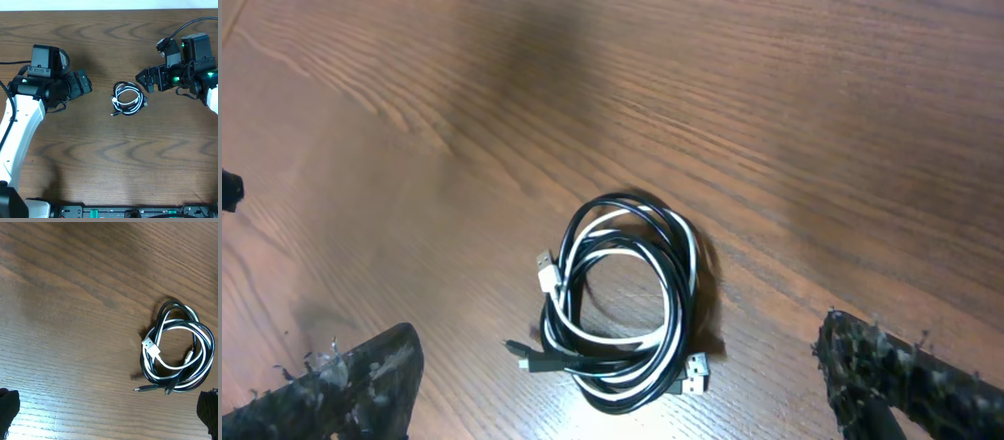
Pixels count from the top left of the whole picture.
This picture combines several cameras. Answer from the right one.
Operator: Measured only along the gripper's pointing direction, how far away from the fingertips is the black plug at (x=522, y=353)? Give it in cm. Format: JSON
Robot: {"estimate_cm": 12.1}
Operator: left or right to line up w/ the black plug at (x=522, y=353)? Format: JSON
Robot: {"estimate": "left"}
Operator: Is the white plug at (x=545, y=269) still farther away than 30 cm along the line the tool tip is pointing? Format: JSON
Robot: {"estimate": false}
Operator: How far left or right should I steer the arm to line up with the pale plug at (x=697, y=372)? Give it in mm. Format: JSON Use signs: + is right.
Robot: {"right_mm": 47}
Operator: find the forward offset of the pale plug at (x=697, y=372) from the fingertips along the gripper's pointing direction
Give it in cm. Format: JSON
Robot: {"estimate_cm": 9.0}
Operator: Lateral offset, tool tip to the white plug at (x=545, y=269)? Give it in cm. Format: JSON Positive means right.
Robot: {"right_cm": -4.2}
